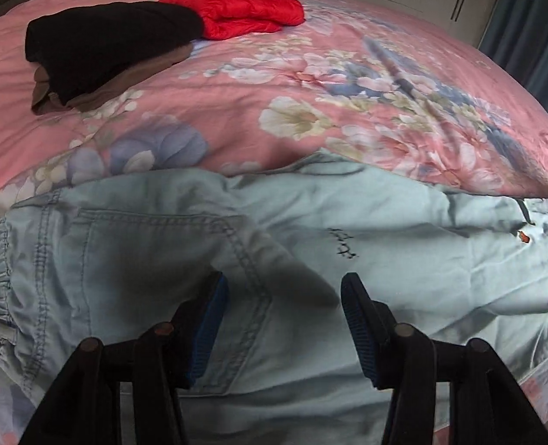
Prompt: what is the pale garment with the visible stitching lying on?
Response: It's lying on the pink floral bedding.

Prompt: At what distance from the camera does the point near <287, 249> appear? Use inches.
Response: 5.9 in

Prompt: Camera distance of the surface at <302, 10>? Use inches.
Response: 15.8 in

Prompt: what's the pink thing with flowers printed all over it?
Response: It's a floral sheet or cover spread over the bed.

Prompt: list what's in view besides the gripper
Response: bed with floral cover, several pieces of clothing

